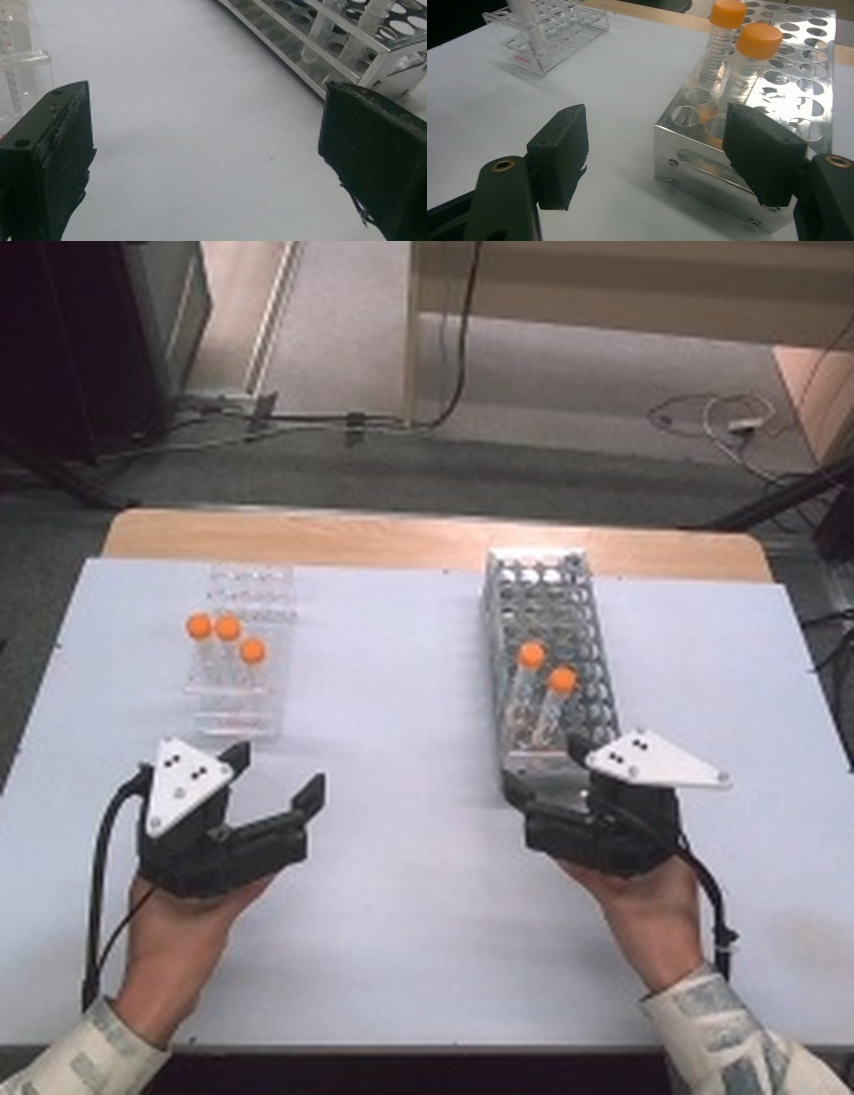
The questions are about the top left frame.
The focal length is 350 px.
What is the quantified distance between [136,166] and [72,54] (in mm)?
125

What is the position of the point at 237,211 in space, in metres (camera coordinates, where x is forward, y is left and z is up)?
(0.217, -0.014, -0.055)

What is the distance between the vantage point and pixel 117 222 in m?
0.193

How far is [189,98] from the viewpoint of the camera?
0.276 m

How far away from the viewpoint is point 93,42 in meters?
0.297

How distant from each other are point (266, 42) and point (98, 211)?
0.222 metres

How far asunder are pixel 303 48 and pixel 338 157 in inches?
9.10

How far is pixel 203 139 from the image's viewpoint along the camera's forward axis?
0.250 meters

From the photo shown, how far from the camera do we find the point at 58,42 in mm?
286

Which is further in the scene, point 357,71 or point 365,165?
point 357,71

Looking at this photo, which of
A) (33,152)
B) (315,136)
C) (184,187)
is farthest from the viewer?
(315,136)

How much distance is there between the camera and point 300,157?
0.260m

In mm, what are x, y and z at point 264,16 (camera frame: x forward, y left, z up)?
(343, -49, 102)

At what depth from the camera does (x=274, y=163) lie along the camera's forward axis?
0.250 meters

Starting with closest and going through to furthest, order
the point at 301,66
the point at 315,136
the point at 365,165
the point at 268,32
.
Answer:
the point at 365,165 < the point at 315,136 < the point at 301,66 < the point at 268,32

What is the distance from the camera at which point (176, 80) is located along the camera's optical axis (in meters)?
0.287

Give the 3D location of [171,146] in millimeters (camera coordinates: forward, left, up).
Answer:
(239, 29, -17)

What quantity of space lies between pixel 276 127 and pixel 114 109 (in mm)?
124

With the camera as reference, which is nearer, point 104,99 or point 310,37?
point 104,99

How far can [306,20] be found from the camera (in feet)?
1.029

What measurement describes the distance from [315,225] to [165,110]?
12.6 centimetres

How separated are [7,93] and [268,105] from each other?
0.194 m

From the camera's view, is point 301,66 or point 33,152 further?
point 301,66
